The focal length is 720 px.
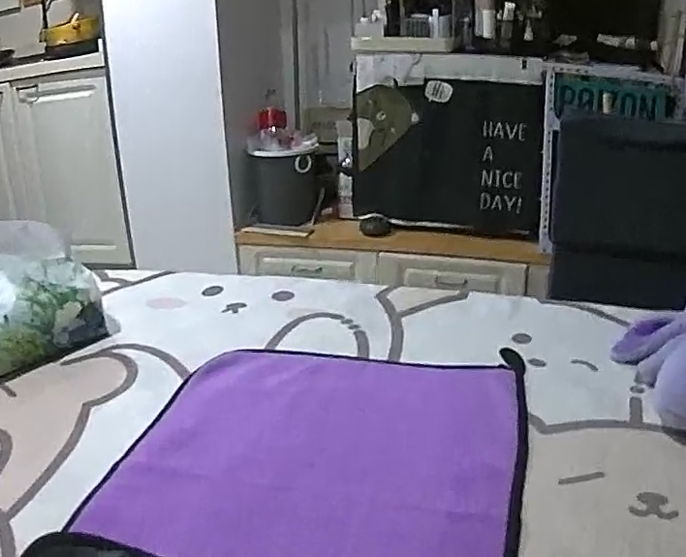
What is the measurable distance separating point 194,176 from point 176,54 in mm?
427

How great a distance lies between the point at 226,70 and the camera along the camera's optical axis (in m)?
2.278

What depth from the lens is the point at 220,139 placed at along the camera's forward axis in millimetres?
2335

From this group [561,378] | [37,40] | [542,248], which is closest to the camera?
[561,378]

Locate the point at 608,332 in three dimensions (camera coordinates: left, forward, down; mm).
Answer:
(-259, 671, 48)

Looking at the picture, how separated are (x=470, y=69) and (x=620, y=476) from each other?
182.8 cm

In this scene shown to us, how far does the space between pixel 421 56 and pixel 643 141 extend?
3.610 feet

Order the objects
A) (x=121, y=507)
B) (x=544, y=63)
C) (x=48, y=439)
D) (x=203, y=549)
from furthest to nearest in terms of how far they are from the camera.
(x=544, y=63), (x=48, y=439), (x=121, y=507), (x=203, y=549)

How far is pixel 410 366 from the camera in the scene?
2.029 ft

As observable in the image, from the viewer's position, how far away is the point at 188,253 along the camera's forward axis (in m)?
2.550

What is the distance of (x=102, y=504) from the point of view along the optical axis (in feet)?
1.522

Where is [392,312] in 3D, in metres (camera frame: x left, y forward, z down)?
(-0.050, 0.726, 0.034)

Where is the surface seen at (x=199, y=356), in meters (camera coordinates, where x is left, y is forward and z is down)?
(0.134, 0.663, 0.071)

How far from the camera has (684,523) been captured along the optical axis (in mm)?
422

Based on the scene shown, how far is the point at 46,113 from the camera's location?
8.130 ft

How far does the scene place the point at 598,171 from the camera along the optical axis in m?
1.228

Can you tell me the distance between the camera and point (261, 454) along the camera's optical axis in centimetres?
51.4

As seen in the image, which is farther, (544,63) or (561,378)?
(544,63)

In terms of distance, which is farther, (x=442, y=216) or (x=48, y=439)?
(x=442, y=216)

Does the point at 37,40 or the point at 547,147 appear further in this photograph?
the point at 37,40

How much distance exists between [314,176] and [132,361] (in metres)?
1.854

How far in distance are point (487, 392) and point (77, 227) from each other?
240.1cm

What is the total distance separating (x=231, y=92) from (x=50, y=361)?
5.934 ft
